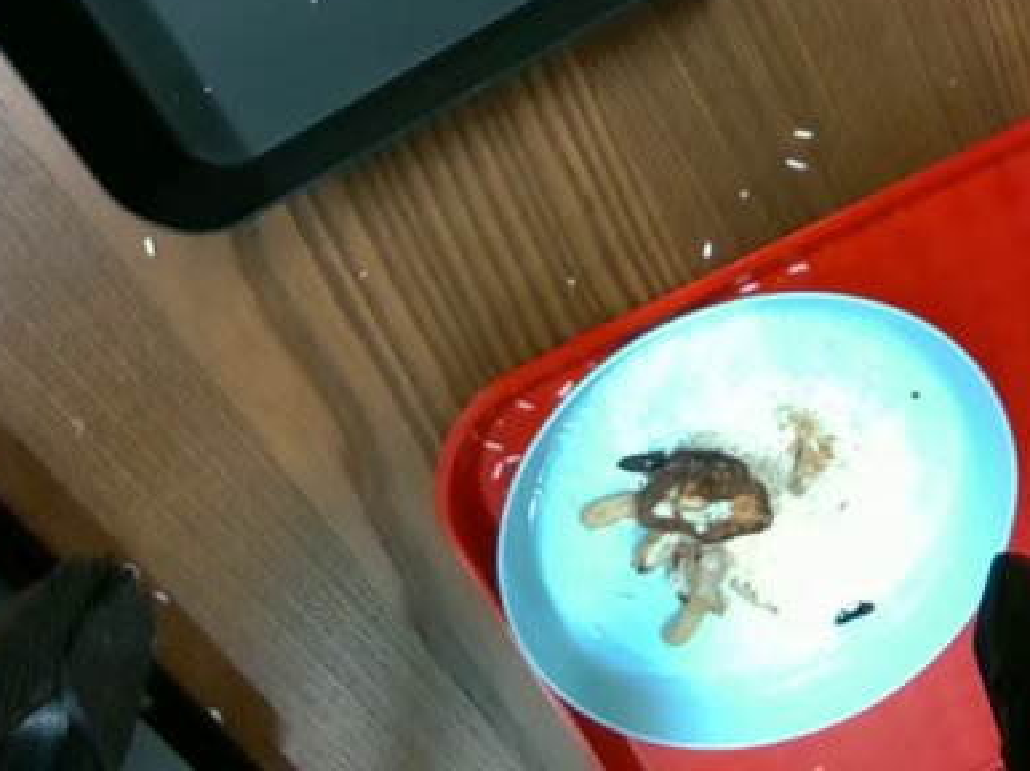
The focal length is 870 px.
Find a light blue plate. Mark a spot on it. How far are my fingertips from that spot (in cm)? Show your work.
Where the fingertips would meet: pixel (558, 599), depth ≈ 9.5 cm
Light blue plate: pixel (737, 689), depth ≈ 33.5 cm
Forward = object depth - fingertip depth = 33.5 - 9.5 = 24.0 cm
Right of the fingertips ≈ 6.7 cm
Down from the fingertips ≈ 12.0 cm
Distance = sqrt(forward^2 + right^2 + down^2) = sqrt(24.0^2 + 6.7^2 + 12.0^2) = 27.7 cm
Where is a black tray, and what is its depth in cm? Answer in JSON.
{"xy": [193, 188], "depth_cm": 24.3}
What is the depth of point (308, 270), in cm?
27.1
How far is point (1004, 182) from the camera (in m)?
0.290
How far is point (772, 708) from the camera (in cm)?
33.3
